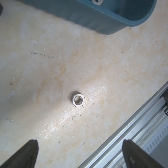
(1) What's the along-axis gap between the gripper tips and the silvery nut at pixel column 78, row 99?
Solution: Roughly 8.8 centimetres ahead of the tips.
